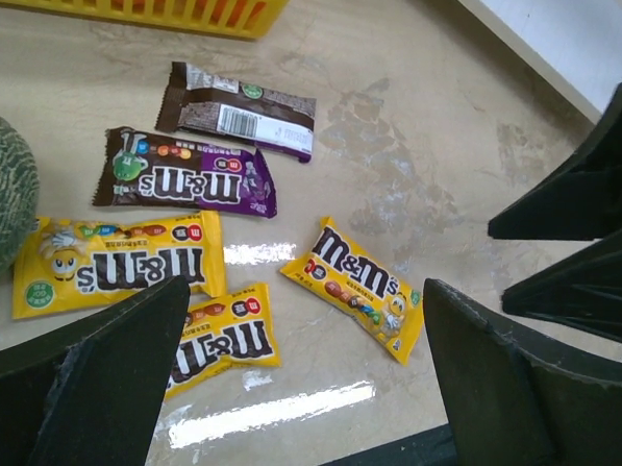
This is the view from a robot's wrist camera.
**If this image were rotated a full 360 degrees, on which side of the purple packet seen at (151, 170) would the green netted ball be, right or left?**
Left.

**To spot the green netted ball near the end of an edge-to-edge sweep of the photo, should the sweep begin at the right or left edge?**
Right.

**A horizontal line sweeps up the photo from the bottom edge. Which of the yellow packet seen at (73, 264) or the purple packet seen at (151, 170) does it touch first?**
The yellow packet.

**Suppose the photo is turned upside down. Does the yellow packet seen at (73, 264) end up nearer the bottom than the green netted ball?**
No.

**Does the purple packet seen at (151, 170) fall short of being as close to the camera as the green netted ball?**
Yes.

